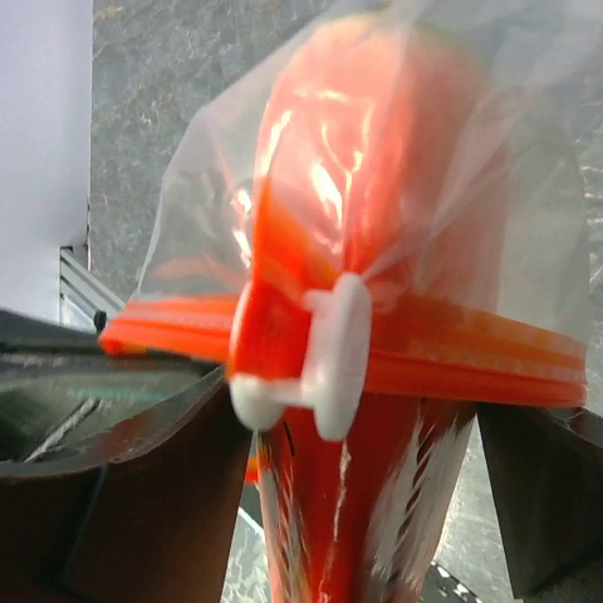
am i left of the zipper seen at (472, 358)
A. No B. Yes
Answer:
B
